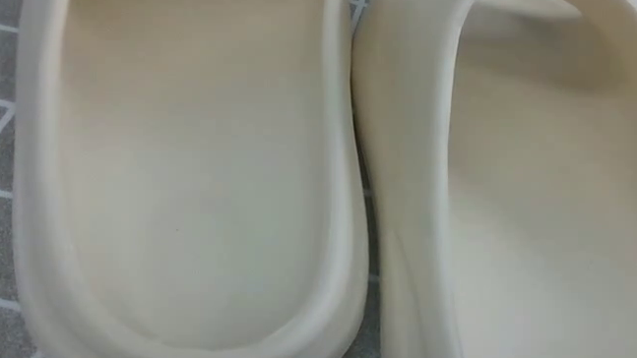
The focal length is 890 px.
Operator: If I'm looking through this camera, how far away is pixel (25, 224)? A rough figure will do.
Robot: 0.24m
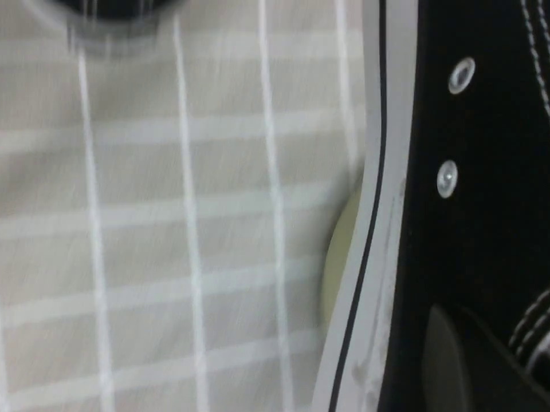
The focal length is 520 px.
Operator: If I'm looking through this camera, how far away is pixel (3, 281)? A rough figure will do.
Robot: 0.25m
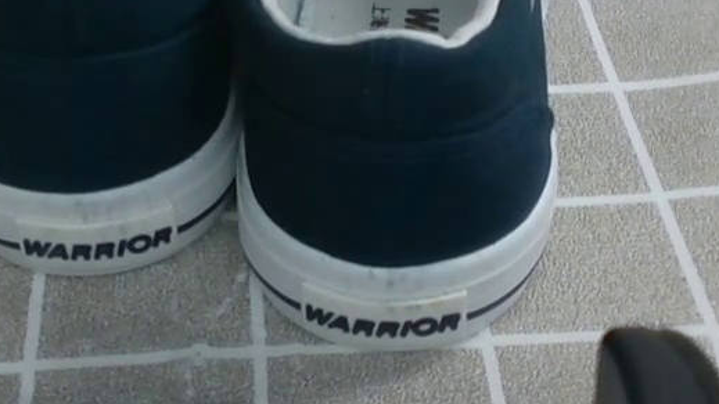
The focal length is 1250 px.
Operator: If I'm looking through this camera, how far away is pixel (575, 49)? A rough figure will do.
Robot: 0.37m
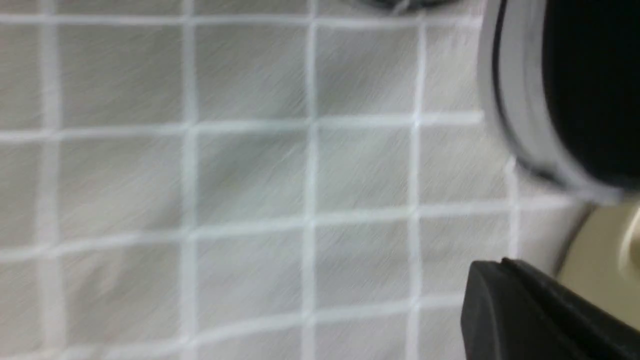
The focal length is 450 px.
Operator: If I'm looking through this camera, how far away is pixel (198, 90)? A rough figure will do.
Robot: 0.18m
